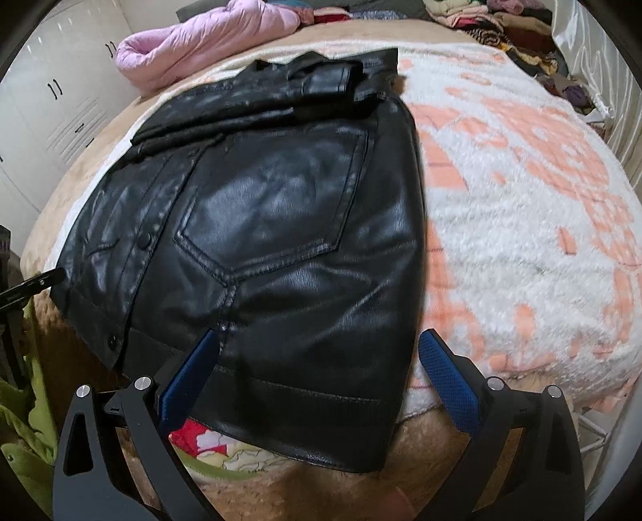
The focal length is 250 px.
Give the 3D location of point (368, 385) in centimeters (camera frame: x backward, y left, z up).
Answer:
(-10.1, -2.3, -5.5)

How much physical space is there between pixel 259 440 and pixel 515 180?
251mm

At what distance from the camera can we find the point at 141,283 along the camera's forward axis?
6.32 inches

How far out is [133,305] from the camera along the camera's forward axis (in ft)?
0.504

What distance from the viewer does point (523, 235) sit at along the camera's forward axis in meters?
0.123

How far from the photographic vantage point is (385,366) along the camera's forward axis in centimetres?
10.3

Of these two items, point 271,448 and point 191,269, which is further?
point 191,269

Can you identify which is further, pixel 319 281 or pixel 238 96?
pixel 238 96

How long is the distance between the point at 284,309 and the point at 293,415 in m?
0.055

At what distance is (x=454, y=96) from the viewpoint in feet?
0.744

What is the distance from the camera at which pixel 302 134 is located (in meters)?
0.199

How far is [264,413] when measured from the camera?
0.107 meters

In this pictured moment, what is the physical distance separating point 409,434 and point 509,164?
215mm

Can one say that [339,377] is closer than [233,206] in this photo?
Yes

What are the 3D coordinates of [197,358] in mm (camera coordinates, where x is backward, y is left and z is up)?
(-85, 49, -38)

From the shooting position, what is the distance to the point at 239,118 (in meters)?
0.236

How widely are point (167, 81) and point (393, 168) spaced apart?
126.3 cm
